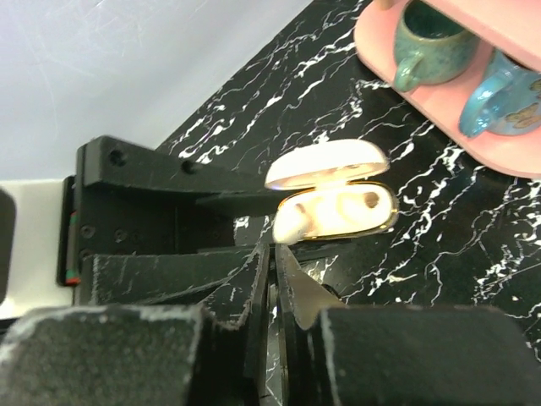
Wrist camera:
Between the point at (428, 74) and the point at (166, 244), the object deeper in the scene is the point at (428, 74).
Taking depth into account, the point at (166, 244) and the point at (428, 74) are 41.1 centimetres apart.
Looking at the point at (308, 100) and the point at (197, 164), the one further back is the point at (308, 100).
